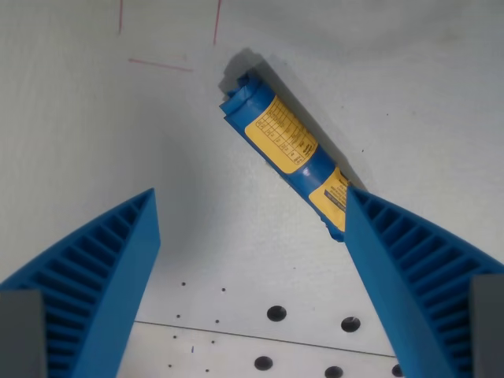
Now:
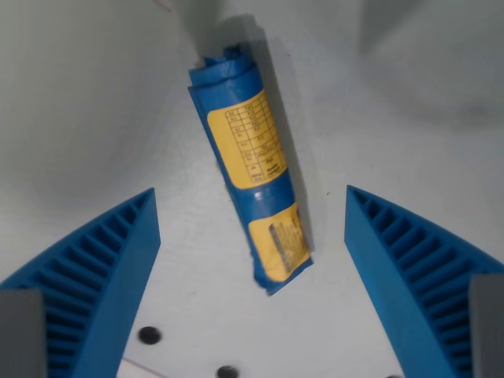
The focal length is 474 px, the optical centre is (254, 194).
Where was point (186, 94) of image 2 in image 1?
[224, 122]
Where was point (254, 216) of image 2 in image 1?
[310, 190]
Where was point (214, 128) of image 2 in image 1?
[253, 138]
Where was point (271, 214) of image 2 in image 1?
[321, 183]
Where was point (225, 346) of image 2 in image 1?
[337, 302]
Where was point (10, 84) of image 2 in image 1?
[111, 167]
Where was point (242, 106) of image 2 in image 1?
[265, 114]
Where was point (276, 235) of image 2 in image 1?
[332, 196]
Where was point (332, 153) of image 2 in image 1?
[351, 119]
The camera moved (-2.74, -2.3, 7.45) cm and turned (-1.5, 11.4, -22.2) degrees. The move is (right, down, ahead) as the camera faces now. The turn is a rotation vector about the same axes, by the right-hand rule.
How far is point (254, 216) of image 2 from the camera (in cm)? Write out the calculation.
Same point in image 1: (310, 190)
Lens distortion: small
With the camera's turn undone = (310, 190) rotated by (1.5, -11.4, 22.2) degrees = (217, 181)
Disparity in x = 217 - 254 = -37 px
Pixels from centre = 217 - 254 = -37 px
Depth = (focal length * move right - pixels from centre * move ahead) / disparity = (474 * (-2.74) - (-37) * 7.45) / (-37) = (-1298.76 - (-275.65)) / (-37) = -1023.11 / (-37) = 27.7 cm
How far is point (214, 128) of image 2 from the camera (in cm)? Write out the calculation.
Same point in image 1: (253, 138)
Lens distortion: small
With the camera's turn undone = (253, 138) rotated by (1.5, -11.4, 22.2) degrees = (184, 110)
Disparity in x = 184 - 214 = -30 px
Pixels from centre = 184 - 254 = -70 px
Depth = (focal length * move right - pixels from centre * move ahead) / disparity = (474 * (-2.74) - (-70) * 7.45) / (-30) = (-1298.76 - (-521.5)) / (-30) = -777.26 / (-30) = 25.9 cm
